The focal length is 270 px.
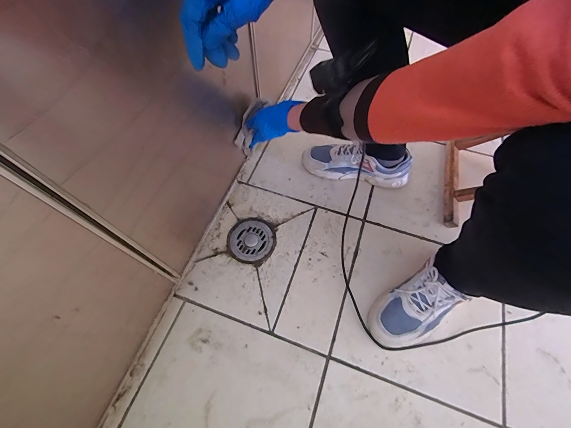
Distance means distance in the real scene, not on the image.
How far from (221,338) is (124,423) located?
200 mm

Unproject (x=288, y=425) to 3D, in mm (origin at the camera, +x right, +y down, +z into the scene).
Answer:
(5, 362, 456)

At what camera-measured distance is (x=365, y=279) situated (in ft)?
1.880

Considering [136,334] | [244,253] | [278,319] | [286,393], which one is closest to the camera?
[136,334]

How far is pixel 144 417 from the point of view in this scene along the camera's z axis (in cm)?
45.8

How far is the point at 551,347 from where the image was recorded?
0.508m

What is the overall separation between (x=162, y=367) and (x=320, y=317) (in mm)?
311

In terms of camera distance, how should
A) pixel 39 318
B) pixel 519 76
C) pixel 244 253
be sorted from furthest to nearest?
1. pixel 244 253
2. pixel 39 318
3. pixel 519 76

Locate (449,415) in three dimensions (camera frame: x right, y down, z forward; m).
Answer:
(0.286, 0.352, 0.464)

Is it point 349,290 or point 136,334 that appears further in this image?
point 349,290

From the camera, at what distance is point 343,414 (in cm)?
46.4

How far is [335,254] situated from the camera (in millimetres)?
595

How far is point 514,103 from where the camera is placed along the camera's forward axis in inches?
6.50

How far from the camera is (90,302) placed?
307mm

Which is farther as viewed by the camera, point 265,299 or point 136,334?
point 265,299

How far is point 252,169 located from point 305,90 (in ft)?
1.164

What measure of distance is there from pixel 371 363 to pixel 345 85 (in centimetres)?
48.2

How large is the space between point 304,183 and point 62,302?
0.530 meters

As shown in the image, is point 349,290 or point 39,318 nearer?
point 39,318

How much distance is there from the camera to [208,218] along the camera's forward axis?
547 millimetres

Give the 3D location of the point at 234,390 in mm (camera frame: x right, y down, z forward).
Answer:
(-92, 319, 480)

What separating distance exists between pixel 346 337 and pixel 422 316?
0.480 feet

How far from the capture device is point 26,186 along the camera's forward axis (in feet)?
0.678
